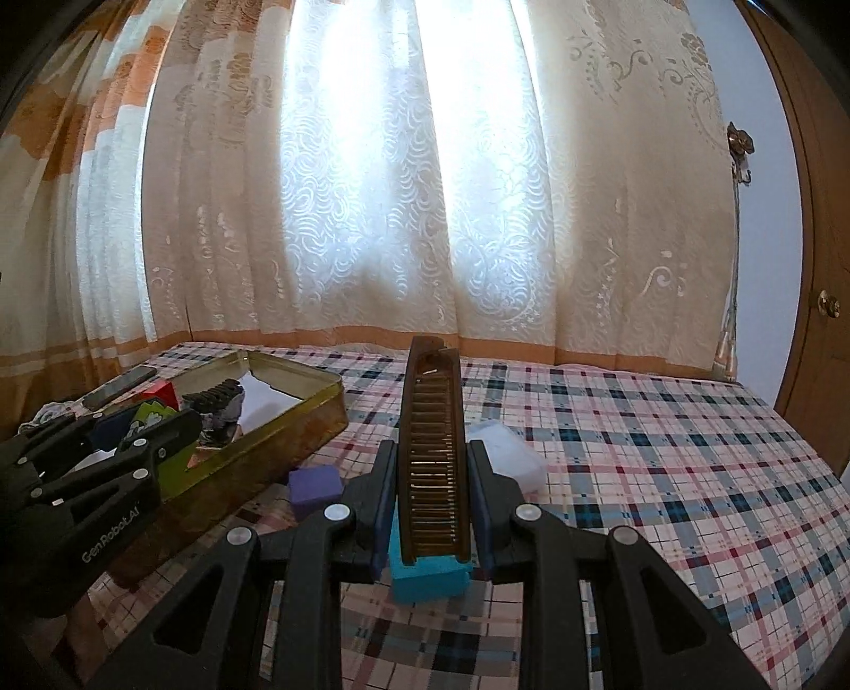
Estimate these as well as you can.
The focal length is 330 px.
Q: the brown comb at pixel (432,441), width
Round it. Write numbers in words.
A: Two centimetres.
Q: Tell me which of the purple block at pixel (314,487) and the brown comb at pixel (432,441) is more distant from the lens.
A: The purple block.
